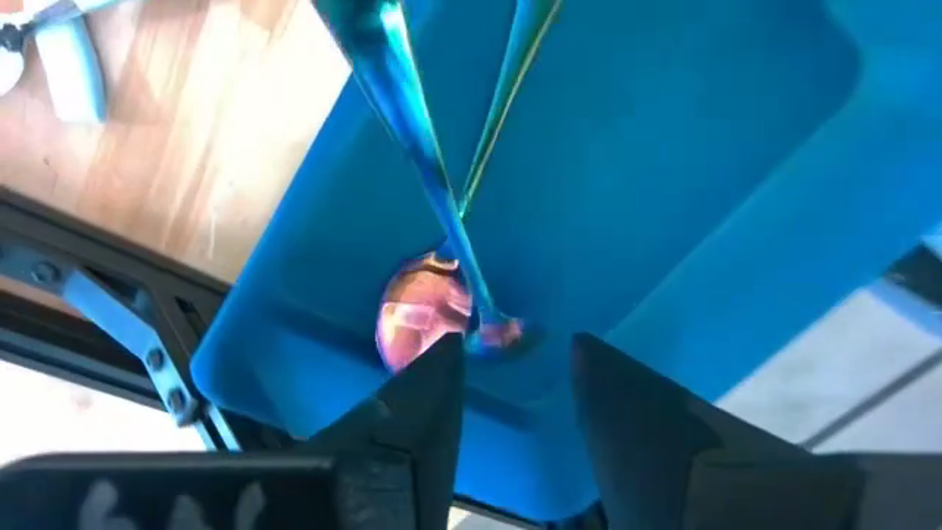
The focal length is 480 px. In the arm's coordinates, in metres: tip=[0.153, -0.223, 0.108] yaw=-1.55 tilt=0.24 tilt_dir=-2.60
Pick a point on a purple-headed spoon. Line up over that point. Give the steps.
Purple-headed spoon: pixel (420, 311)
Where the gripper would land: (467, 175)
Offset right in the picture ≈ -0.023 m
Offset up in the picture ≈ -0.052 m
Picture right, in the arm's axes = (cos(yaw), sin(yaw)) = (cos(-1.55), sin(-1.55)) = (0.021, -1.000)
Picture up, in the arm's axes = (-sin(yaw), cos(yaw)) = (1.000, 0.021)
Move = offset right * picture right + offset up * picture up = -0.023 * (0.021, -1.000) + (-0.052) * (1.000, 0.021) = (-0.052, 0.022) m
Target = tip + move = (0.153, -0.223) + (-0.052, 0.022) = (0.101, -0.201) m
Length of the move = sqrt((-0.052)^2 + 0.022^2) = 0.056 m
Lined up before the move (within 0.02 m)? 0.056 >= 0.02, so no
